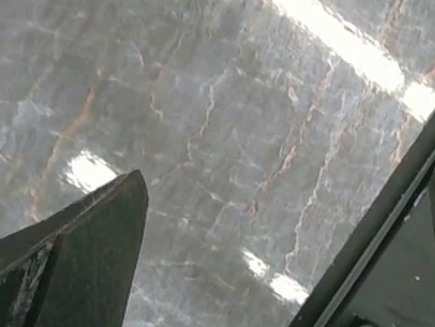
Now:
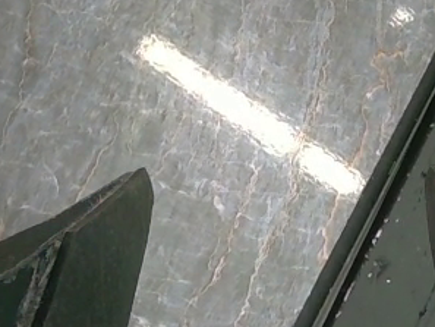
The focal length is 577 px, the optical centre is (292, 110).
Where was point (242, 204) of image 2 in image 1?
[316, 98]
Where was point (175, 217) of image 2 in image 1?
[249, 103]
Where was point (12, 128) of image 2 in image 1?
[104, 5]
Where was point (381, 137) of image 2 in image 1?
out of view
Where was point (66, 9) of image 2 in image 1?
out of view
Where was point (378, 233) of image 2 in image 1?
out of view
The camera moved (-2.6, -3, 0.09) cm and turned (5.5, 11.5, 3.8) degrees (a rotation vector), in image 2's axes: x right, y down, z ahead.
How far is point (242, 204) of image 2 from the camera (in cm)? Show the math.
Same point in image 1: (316, 98)
Lens distortion: small
With the camera's turn undone = (316, 98) rotated by (-5.5, -11.5, -3.8) degrees = (200, 156)
Shift in y = 156 - 204 = -48 px
Pixels from centre = 156 - 110 = 46 px
Depth = (focal length · move down - pixels from centre · move ahead) / shift = (577 · (-3) - 46 · 0.09) / (-48) = (-1731 - 4.14) / (-48) = -1735.14 / (-48) = 36.1 cm
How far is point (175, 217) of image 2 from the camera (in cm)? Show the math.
Same point in image 1: (249, 103)
Lens distortion: small
With the camera's turn undone = (249, 103) rotated by (-5.5, -11.5, -3.8) degrees = (130, 166)
Shift in y = 166 - 217 = -51 px
Pixels from centre = 166 - 110 = 56 px
Depth = (focal length · move down - pixels from centre · move ahead) / shift = (577 · (-3) - 56 · 0.09) / (-51) = (-1731 - 5.04) / (-51) = -1736.04 / (-51) = 34.0 cm
